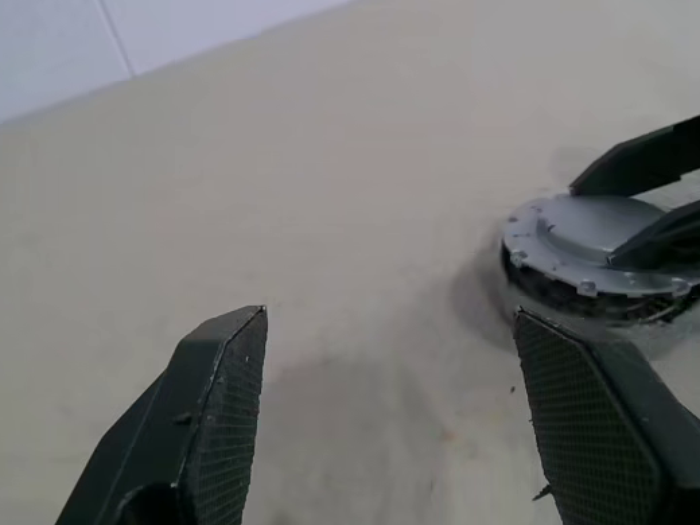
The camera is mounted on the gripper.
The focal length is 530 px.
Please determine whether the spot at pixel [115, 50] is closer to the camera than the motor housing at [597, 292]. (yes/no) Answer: no
